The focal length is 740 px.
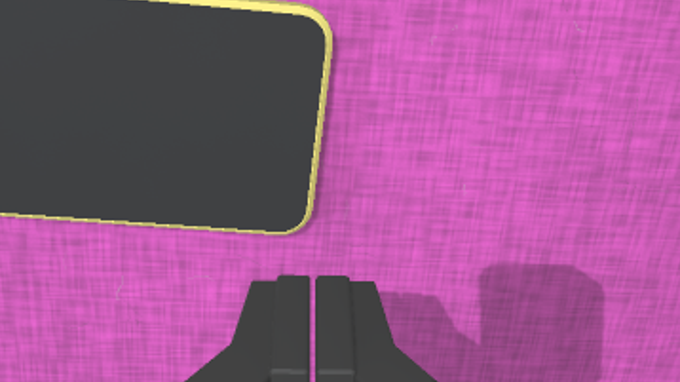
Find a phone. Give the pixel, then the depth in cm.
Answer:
[56, 97], 20.8 cm

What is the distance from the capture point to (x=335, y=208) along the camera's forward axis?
9.50 inches

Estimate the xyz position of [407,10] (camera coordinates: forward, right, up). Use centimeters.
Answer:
(21.5, 2.0, 5.3)

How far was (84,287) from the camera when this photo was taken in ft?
0.806

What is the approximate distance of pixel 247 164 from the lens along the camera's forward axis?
0.223 meters

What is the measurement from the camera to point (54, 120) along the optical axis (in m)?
0.211

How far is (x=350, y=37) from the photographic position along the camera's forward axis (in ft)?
0.712

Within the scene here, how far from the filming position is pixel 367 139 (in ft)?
0.761

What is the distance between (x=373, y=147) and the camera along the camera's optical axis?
23.3 cm

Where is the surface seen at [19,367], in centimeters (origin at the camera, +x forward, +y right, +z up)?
(25.7, -11.2, -6.2)

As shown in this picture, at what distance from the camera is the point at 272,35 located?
0.677 feet
